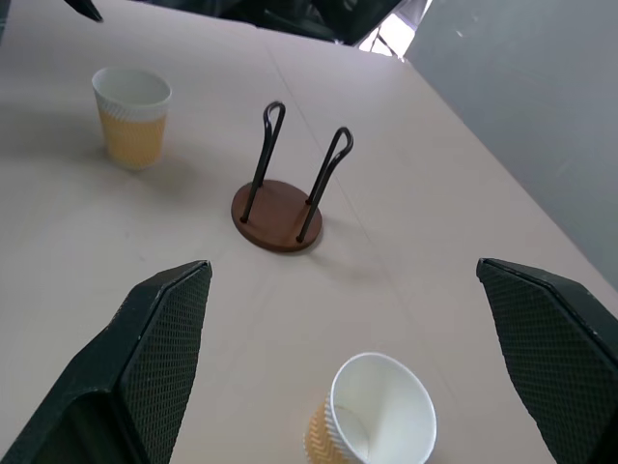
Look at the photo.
longest side of the cup at (138, 106) = 0.098 m
